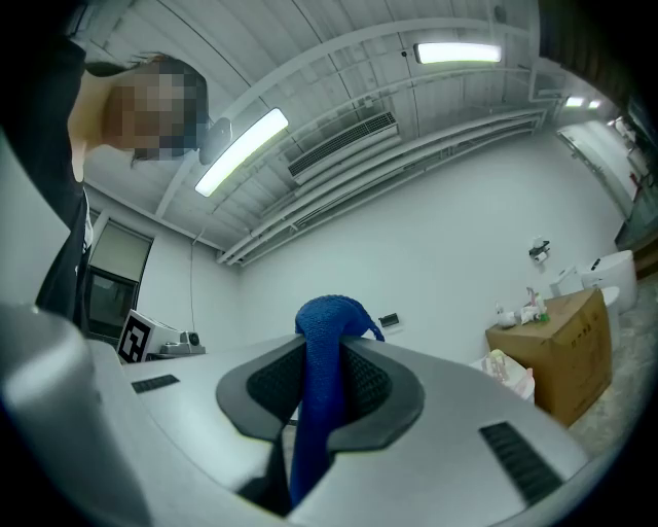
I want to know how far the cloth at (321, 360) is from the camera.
Maybe 3 inches.

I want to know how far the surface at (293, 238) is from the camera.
Maybe 93 inches.

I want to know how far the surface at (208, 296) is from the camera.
Maybe 79 inches.

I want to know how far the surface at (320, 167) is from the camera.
Maybe 62 inches.

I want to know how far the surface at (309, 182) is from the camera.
Maybe 67 inches.

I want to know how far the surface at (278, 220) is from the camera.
Maybe 84 inches.

